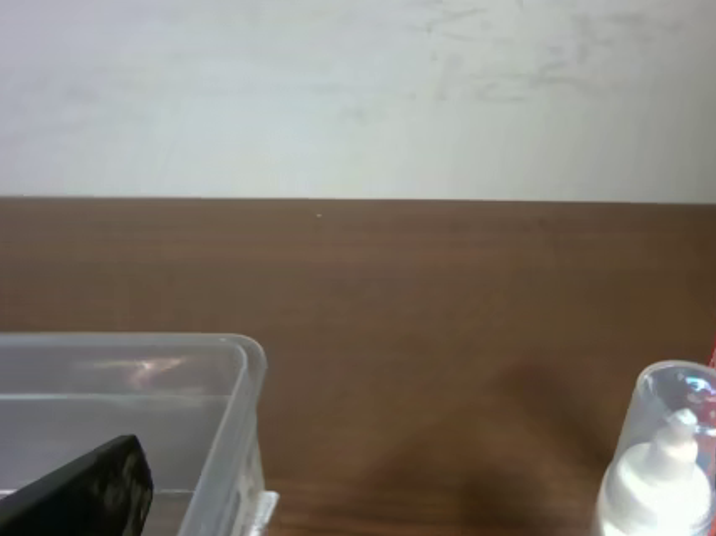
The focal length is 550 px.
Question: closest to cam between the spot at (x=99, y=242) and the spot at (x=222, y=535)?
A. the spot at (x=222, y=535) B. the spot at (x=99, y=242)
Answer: A.

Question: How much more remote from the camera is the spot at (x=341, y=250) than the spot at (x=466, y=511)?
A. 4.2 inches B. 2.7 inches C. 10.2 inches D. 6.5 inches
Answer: C.

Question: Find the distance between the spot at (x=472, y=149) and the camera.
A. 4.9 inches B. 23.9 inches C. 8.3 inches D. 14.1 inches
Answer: B.

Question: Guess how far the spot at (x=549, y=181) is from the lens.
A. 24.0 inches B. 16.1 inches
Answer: A.

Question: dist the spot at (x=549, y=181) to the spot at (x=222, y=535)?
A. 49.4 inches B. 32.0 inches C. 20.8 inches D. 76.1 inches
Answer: C.

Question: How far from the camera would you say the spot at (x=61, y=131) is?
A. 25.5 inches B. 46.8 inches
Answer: A.

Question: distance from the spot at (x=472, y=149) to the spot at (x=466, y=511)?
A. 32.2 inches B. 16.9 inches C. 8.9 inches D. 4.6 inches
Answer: B.

